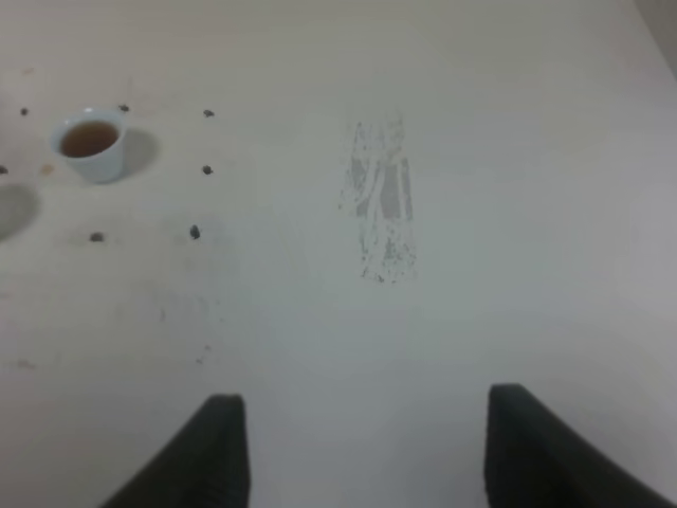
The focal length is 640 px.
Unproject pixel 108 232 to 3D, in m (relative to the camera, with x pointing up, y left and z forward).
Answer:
(0.019, 0.168, 0.473)

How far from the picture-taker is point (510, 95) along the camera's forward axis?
55.9 centimetres

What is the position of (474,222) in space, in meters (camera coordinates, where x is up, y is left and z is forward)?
(0.026, -0.102, 0.471)

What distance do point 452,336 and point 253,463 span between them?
0.147 metres

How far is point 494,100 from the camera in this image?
55.6 centimetres

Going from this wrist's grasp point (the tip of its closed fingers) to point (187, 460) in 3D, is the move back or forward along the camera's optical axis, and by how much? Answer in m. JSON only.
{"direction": "back", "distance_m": 0.031}

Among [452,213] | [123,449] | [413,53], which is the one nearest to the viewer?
[123,449]

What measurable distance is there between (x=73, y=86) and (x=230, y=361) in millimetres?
328

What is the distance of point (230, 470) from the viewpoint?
10.0cm

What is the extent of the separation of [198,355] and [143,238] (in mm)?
111

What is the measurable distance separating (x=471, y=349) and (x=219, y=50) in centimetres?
38.1

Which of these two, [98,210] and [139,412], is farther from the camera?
[98,210]

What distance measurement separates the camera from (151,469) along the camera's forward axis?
0.288 feet

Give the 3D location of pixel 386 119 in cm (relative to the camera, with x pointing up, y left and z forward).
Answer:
(11.9, -4.3, 54.4)

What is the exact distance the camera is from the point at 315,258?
453mm

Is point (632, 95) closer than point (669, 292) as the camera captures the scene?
No

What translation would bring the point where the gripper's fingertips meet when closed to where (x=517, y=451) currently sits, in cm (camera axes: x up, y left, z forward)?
(0.0, -2.4, -1.8)

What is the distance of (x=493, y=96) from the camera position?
0.559m

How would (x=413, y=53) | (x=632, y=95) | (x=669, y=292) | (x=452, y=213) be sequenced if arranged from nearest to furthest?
(x=669, y=292), (x=452, y=213), (x=632, y=95), (x=413, y=53)

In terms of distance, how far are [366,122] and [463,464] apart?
11.68 inches

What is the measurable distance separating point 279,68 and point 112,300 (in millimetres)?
275

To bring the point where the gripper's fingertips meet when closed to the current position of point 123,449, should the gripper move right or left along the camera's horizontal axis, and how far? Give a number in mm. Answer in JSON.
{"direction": "left", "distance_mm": 127}

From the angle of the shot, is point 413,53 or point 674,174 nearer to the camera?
point 674,174

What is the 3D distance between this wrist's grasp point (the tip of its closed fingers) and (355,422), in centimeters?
26.6

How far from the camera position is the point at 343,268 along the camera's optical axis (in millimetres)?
448

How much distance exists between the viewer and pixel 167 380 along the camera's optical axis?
39.7 cm

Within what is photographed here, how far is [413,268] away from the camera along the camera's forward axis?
17.57 inches
